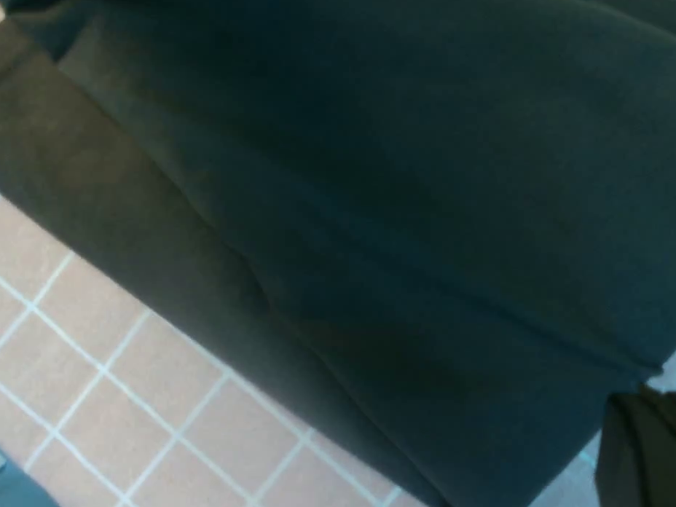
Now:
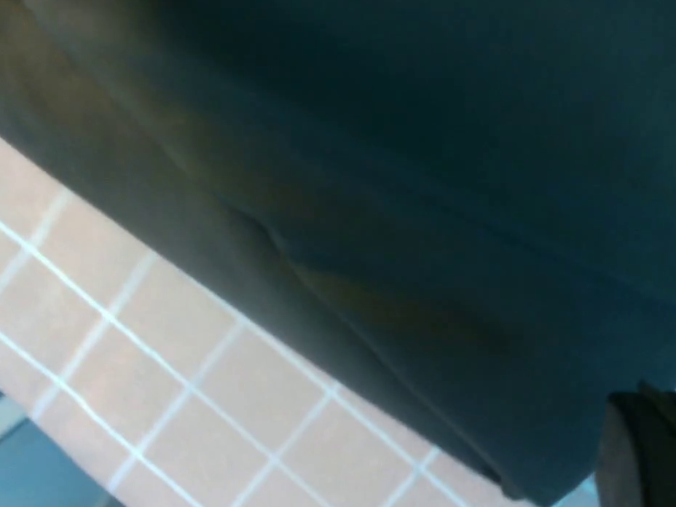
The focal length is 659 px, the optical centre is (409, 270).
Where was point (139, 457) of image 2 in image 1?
[127, 502]
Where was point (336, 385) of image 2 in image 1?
[309, 432]
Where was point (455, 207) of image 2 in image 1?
[418, 274]
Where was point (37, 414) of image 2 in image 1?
[30, 464]
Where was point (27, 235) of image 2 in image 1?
[30, 295]
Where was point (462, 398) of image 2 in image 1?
[422, 439]
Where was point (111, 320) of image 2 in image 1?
[105, 373]
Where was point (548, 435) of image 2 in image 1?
[496, 471]
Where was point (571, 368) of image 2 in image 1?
[515, 411]
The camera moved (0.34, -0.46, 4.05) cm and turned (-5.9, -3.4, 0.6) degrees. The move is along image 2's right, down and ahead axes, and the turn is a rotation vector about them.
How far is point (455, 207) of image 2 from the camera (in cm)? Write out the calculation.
In image 1: (418, 274)
Lens distortion: small
Corrected for the turn = (418, 274) rotated by (5.9, 3.4, -0.6) degrees = (457, 206)
Parallax in x = 457 − 455 = 2 px, too small to triangulate
Depth ≈ 22.2 cm
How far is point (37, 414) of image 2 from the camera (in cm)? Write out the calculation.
In image 1: (30, 464)
Lens distortion: small
Corrected for the turn = (30, 464) rotated by (5.9, 3.4, -0.6) degrees = (90, 391)
Parallax in x = 90 − 37 = 53 px
Pixels from centre = 90 − 409 = -319 px
Depth = (focal length × move right − pixels from centre × move ahead) / parallax = (659 × 0.34 − (-319) × 4.05) / 53 = (224.06 − (-1291.95)) / 53 = 1516.01 / 53 = 28.6 cm
